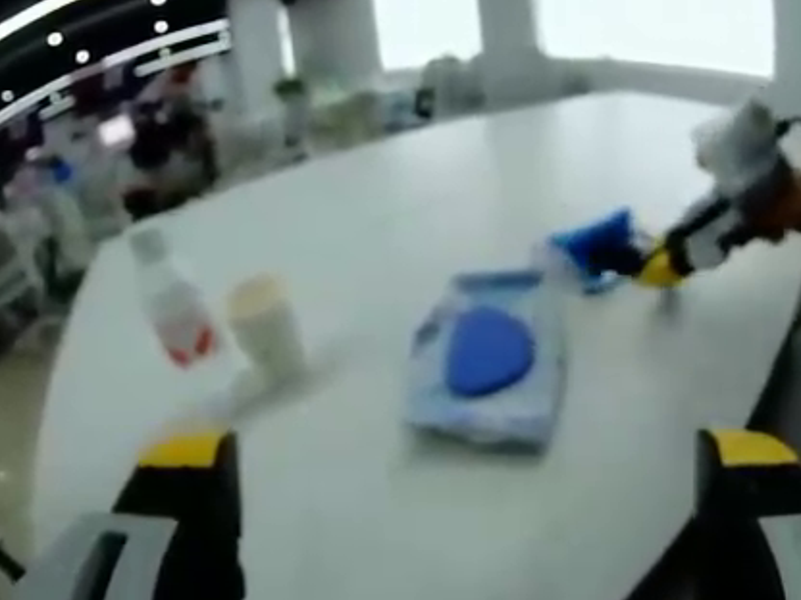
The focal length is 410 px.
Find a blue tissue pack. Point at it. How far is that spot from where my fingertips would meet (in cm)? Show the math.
Where the fingertips would meet: pixel (453, 421), depth ≈ 12.4 cm
Blue tissue pack: pixel (488, 385), depth ≈ 31.0 cm
Ahead = object depth - fingertip depth = 31.0 - 12.4 = 18.6 cm
Right of the fingertips ≈ 2.3 cm
Down from the fingertips ≈ 4.5 cm
Distance = sqrt(ahead^2 + right^2 + down^2) = sqrt(18.6^2 + 2.3^2 + 4.5^2) = 19.3 cm
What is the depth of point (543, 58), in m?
1.83
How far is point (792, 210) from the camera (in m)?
0.25
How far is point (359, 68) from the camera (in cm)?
475.3
